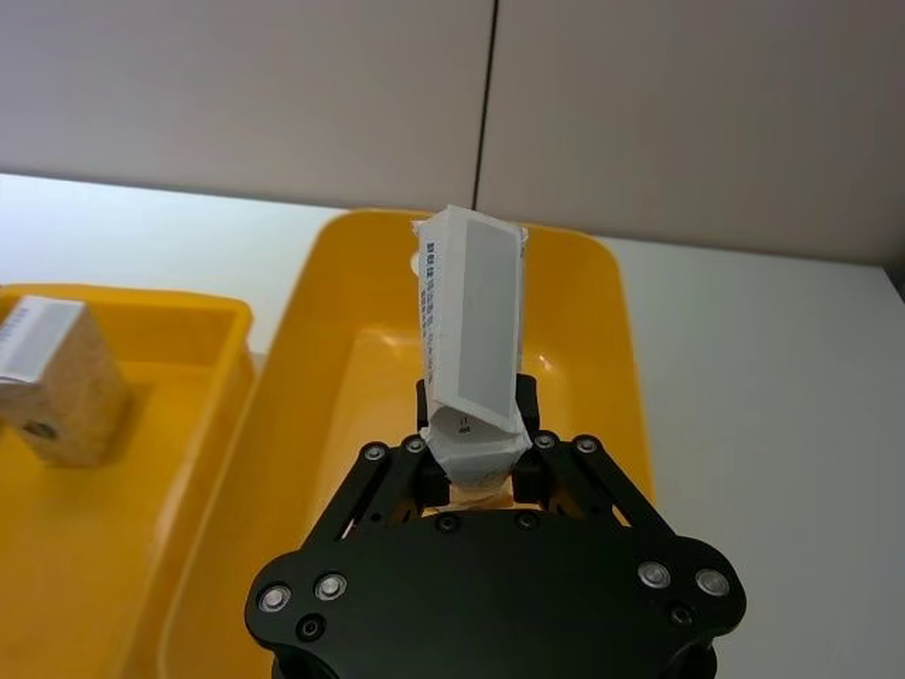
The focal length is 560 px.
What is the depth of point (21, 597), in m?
0.312
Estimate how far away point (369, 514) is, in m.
0.135
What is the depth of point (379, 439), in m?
0.400
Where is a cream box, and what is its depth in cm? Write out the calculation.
Position in the image: (473, 320)
Endpoints: (421, 353), (519, 350)
Size in pixels = √((519 − 421)² + (353 − 350)²) = 98 px
Real size ≈ 2.6 cm
Distance = focal length × real size / size in pixels = 560 × 2.6 / 98 = 14.9 cm
